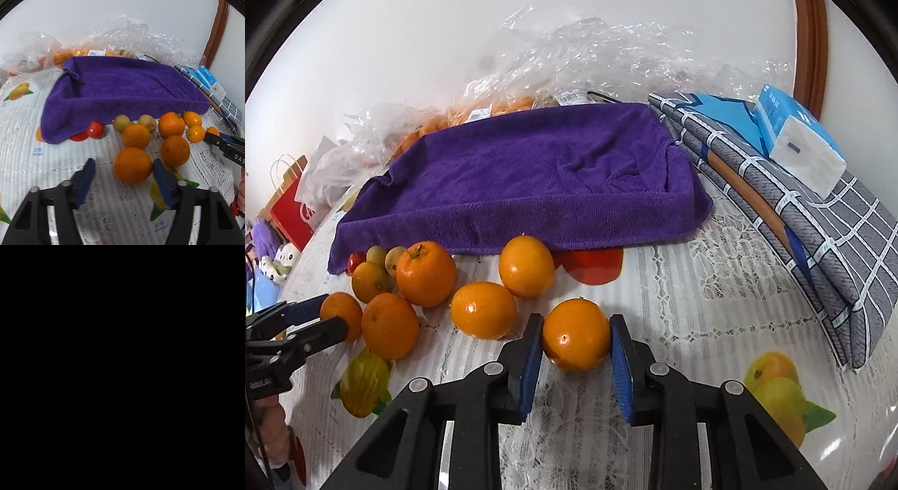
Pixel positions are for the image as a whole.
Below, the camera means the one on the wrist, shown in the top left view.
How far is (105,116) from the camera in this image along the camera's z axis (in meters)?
0.16

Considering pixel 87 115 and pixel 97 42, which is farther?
pixel 97 42

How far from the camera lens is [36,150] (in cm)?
11.6

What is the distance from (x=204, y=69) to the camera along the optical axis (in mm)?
360

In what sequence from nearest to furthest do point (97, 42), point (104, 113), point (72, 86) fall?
point (104, 113)
point (72, 86)
point (97, 42)

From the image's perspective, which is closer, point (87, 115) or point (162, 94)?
point (87, 115)

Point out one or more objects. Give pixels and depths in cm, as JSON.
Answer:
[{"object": "purple towel", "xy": [122, 90], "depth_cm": 22.8}, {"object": "red fruit", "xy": [95, 129], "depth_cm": 13.8}]

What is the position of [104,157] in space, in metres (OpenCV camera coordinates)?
(-0.022, 0.042, 0.132)

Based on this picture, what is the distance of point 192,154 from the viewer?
0.16 meters

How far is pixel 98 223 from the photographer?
0.08 metres

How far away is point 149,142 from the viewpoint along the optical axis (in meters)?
0.16

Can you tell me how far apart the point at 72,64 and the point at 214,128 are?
1.084 ft

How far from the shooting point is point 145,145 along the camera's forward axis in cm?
13.7

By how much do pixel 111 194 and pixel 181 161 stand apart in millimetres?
93

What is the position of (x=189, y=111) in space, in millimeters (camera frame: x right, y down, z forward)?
(141, -26, 214)

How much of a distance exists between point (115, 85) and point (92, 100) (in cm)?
11.3

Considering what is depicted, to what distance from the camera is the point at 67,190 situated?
6.1 cm

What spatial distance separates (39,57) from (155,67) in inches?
13.46
